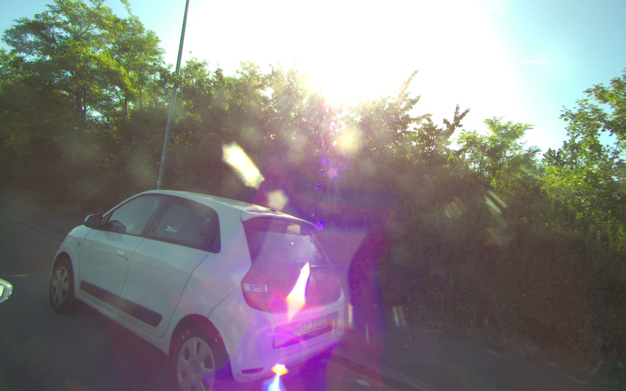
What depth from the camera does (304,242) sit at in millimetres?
3171

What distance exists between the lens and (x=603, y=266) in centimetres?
407

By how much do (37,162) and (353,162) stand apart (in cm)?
1631

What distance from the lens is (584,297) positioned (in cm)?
414

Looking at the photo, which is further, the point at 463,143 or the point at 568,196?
the point at 463,143

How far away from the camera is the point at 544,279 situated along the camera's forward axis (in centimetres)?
440

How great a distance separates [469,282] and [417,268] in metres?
0.77

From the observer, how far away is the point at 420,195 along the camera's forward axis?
273 inches

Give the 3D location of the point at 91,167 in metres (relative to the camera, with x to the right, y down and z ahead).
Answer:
(-8.86, -1.41, 12.82)

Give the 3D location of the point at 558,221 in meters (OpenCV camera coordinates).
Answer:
(3.81, 0.26, 5.04)

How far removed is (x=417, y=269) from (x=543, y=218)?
2465 mm

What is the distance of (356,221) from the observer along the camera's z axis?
6.02 metres

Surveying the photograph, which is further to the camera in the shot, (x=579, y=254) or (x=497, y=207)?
(x=497, y=207)

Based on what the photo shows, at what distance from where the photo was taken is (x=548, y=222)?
5.25m

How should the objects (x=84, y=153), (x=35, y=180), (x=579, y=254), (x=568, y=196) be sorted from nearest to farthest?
(x=579, y=254) → (x=568, y=196) → (x=84, y=153) → (x=35, y=180)

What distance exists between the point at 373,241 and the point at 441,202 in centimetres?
177

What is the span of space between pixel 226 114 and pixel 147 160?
14.0 feet

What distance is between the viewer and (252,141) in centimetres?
995

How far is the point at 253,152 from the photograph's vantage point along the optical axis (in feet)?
28.9

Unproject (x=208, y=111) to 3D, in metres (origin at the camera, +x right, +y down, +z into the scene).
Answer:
(-2.83, -2.39, 8.62)

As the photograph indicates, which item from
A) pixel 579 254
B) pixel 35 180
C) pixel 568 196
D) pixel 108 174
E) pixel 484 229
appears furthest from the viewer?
pixel 35 180

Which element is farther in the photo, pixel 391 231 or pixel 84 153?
pixel 84 153

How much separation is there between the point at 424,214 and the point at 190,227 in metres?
4.07
